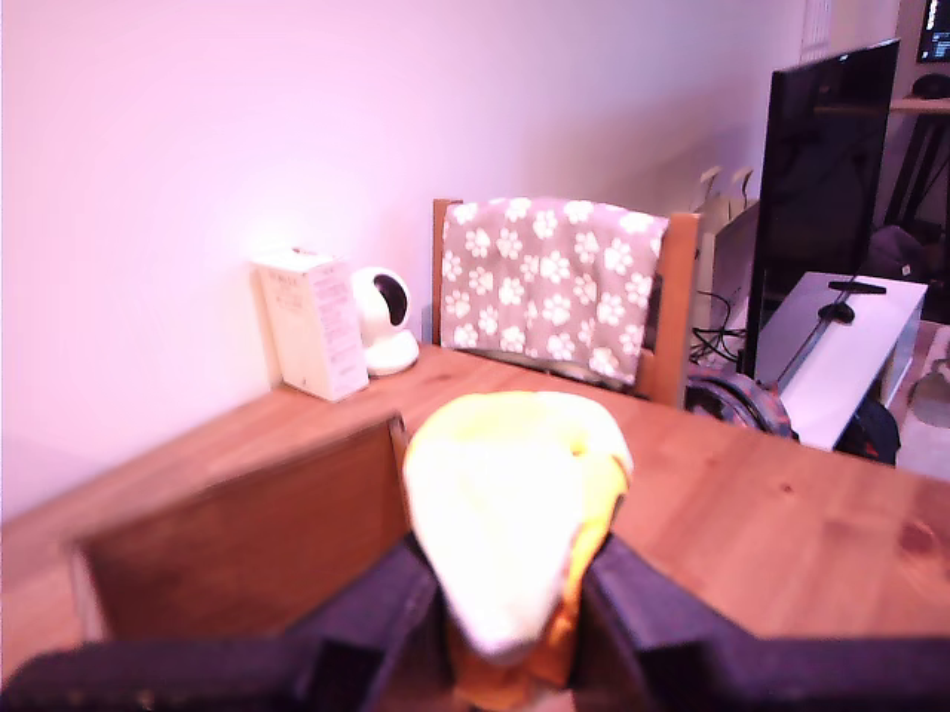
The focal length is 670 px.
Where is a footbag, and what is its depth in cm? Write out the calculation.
Location: (512, 512)
Endpoints: (433, 566), (613, 516)
Size in the image = √((613 − 433)² + (566 − 516)²) = 187 px
True size ≈ 2.8 cm
Depth = focal length × true size / size in the image = 670 × 2.8 / 187 = 10.0 cm
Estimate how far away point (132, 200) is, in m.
0.568
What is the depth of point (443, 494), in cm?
10.0
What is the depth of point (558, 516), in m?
0.096
